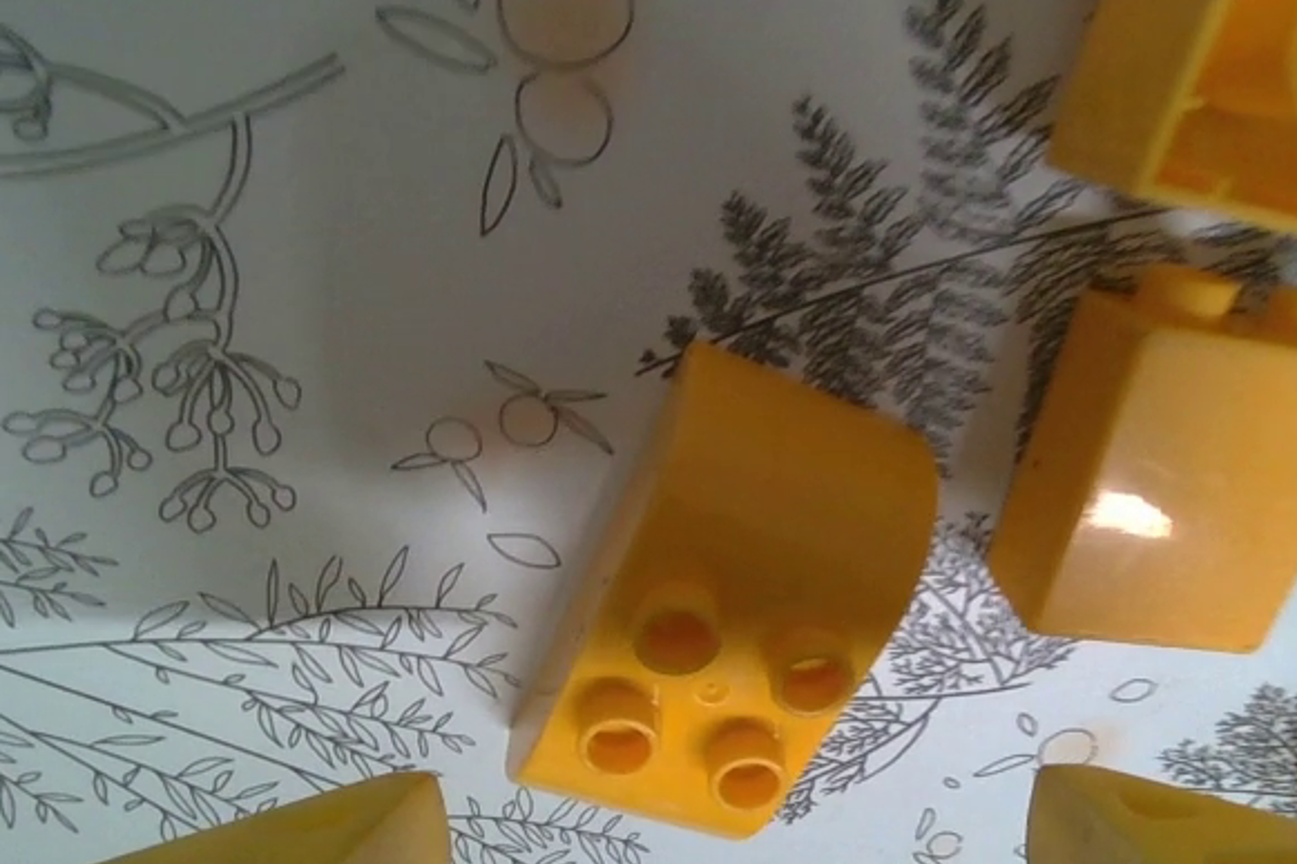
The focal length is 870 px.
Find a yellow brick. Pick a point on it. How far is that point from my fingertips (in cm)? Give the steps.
Where the fingertips would meet: at (738, 806), depth ~ 9.4 cm
Yellow brick: at (751, 581), depth ~ 9.2 cm
Ahead = object depth - fingertip depth = 9.2 - 9.4 = -0.2 cm
Right of the fingertips ~ 0.1 cm
Down from the fingertips ~ -2.4 cm
Distance = sqrt(ahead**2 + right**2 + down**2) = sqrt((-0.2)**2 + 0.1**2 + (-2.4)**2) = 2.4 cm
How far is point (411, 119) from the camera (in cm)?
8.6
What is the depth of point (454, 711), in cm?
12.1
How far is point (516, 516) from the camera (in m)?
0.11
